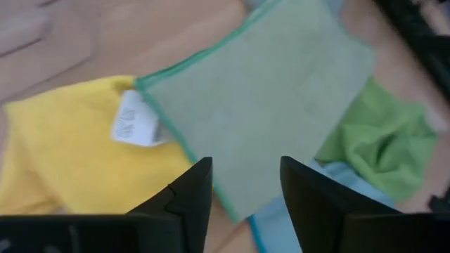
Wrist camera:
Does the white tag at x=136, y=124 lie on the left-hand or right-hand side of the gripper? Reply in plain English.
Horizontally, the white tag at x=136, y=124 is offset from the gripper to the left.
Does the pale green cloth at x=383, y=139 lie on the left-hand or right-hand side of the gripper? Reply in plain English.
Horizontally, the pale green cloth at x=383, y=139 is offset from the gripper to the right.
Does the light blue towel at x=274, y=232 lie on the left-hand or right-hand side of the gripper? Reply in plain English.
Horizontally, the light blue towel at x=274, y=232 is offset from the gripper to the right.
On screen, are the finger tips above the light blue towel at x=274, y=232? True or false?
True.
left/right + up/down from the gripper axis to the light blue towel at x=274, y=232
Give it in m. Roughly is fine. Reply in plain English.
In the tool frame, pointing the fingers straight at the light blue towel at x=274, y=232 calls for a shift of 0.05 metres to the right and 0.16 metres down.
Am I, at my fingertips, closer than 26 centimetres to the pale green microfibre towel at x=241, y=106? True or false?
True.
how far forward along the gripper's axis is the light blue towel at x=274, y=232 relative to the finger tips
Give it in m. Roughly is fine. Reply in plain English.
The approach-axis offset between the TCP and the light blue towel at x=274, y=232 is 0.12 metres.
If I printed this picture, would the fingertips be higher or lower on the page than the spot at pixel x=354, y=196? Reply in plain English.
In the picture, the fingertips appear higher than the spot at pixel x=354, y=196.
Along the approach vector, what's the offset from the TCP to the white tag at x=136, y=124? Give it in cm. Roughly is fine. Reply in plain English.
The forward distance from the fingertips along the tool axis to the white tag at x=136, y=124 is 10 centimetres.
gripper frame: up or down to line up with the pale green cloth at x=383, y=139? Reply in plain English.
In the tool frame, pointing straight at the pale green cloth at x=383, y=139 requires the gripper to move down.
